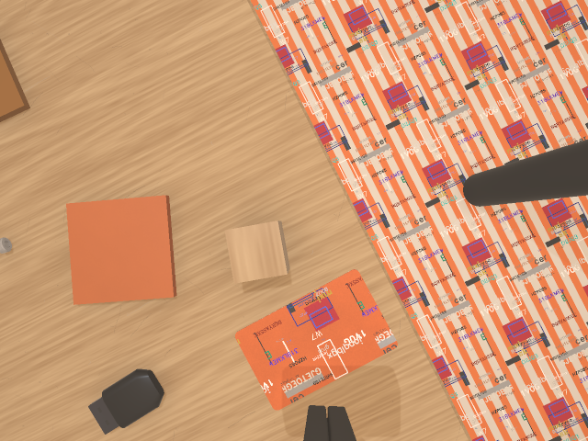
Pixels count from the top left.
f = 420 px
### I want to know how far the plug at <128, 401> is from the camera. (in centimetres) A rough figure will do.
25 centimetres

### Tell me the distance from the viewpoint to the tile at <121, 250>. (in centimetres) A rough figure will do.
26 centimetres

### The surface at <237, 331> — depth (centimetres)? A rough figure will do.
26 centimetres

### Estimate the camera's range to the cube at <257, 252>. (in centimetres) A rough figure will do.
23 centimetres

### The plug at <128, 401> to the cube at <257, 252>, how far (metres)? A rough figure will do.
0.12 metres

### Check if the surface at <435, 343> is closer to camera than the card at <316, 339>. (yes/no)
no

